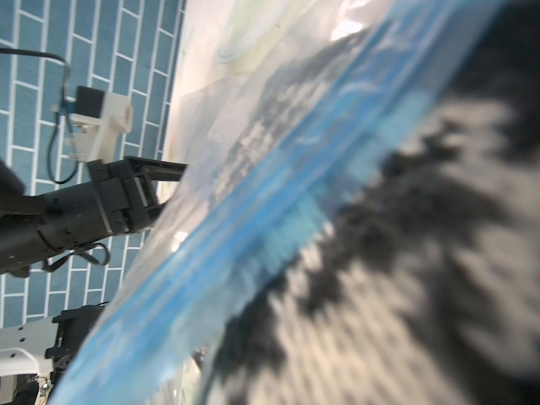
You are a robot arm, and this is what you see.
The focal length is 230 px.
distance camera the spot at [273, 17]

21.2 cm

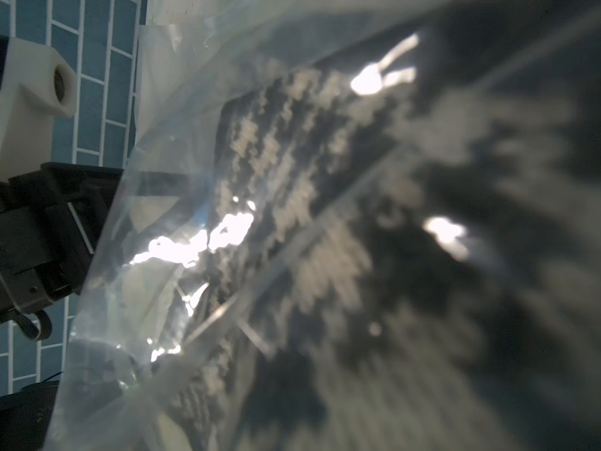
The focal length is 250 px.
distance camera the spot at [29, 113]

13.1 cm

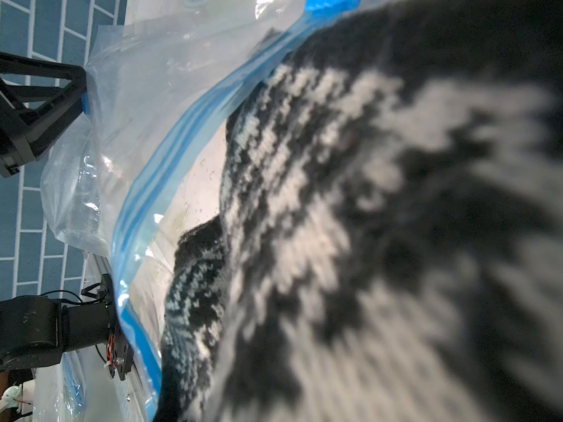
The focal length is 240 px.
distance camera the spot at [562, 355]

3.3 cm

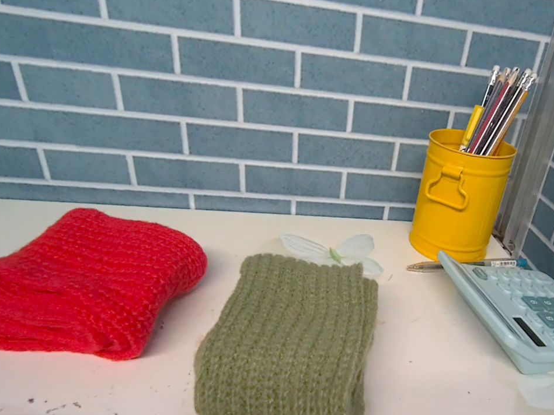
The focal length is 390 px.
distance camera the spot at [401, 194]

51.5 cm

